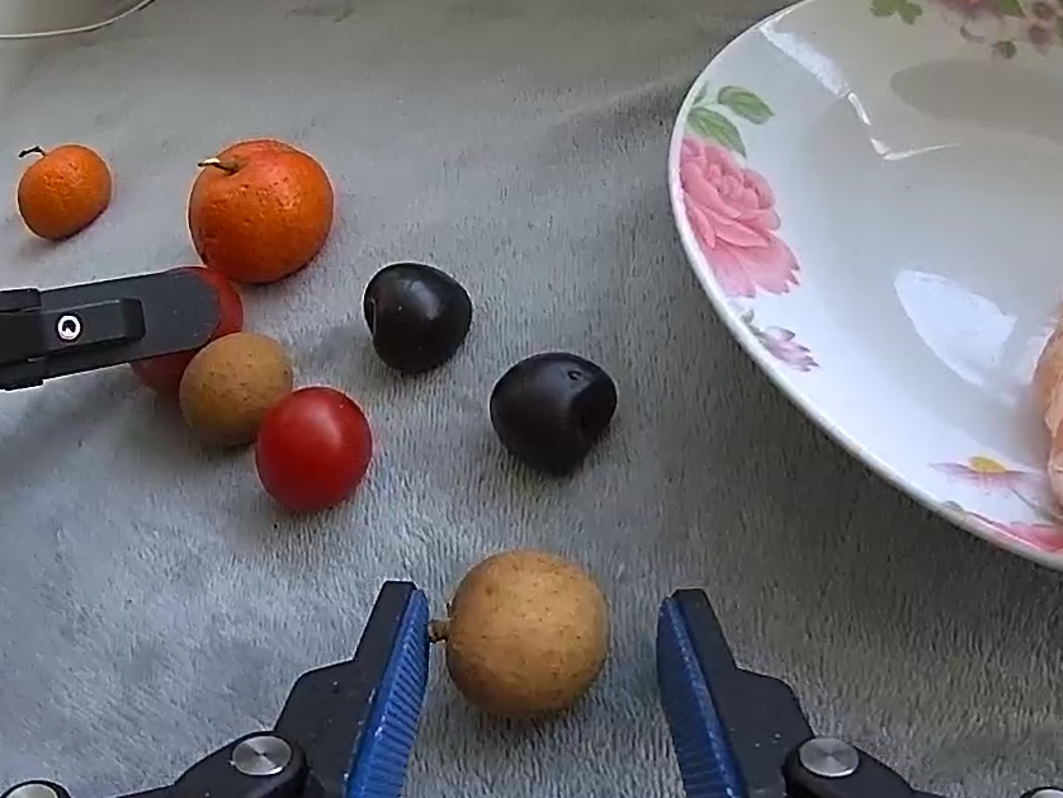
From the cherry tomato at pixel (313, 448), the spot where the floral plate at pixel (898, 168) is lies, in the camera's frame, 13.4 centimeters right, 6.8 centimeters up and 2.5 centimeters forward.
Moving the cherry tomato at pixel (313, 448) over to the small round brown fruit at pixel (525, 631) requires a horizontal shift in the frame to the right.
For the cherry tomato at pixel (313, 448) versus the small round brown fruit at pixel (525, 631) in the camera frame, the vertical direction is up.
Camera depth of the small round brown fruit at pixel (525, 631) relative to the floral plate at pixel (898, 168): closer.
